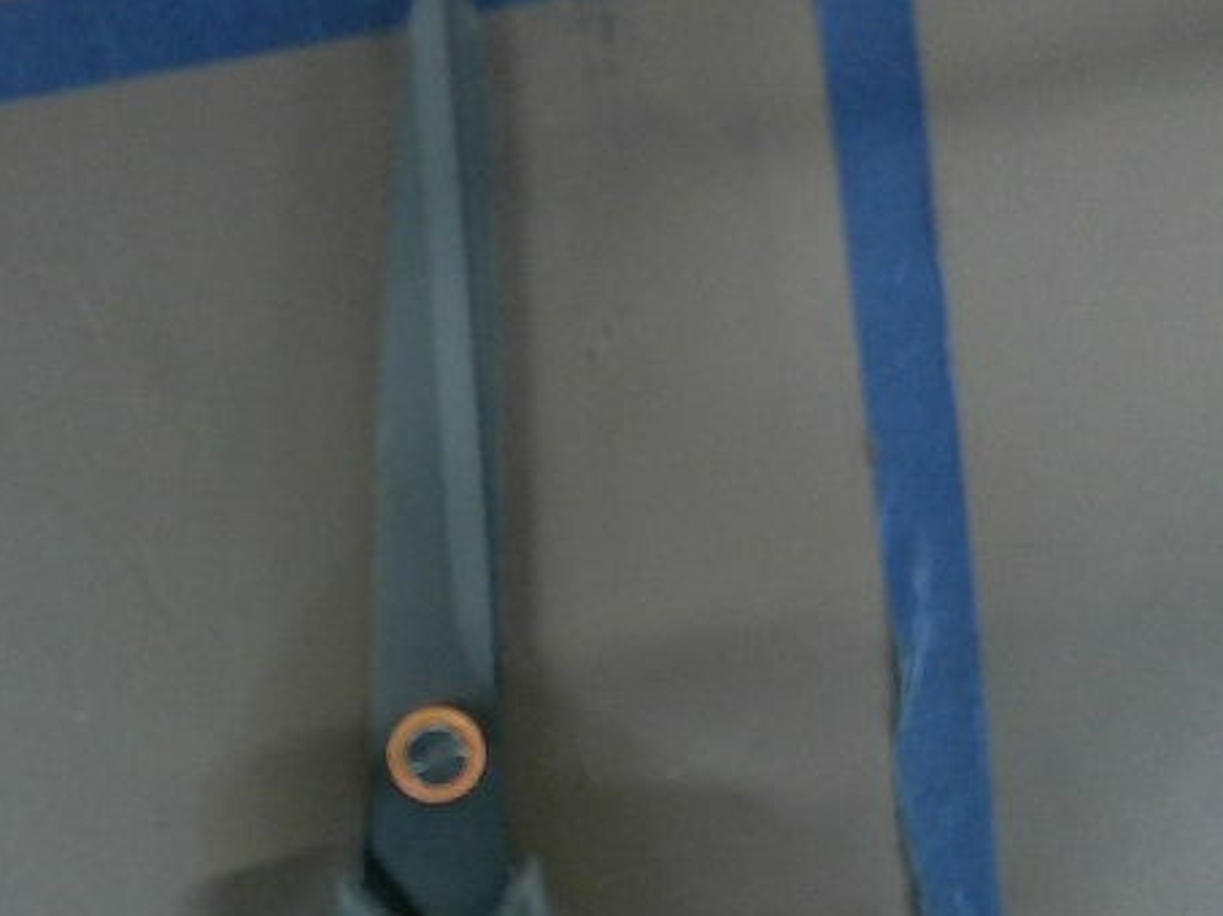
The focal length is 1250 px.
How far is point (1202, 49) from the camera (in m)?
0.136
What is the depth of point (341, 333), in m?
0.140
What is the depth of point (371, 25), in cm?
13.5
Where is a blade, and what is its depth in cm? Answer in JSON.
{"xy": [438, 855], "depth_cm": 14.6}
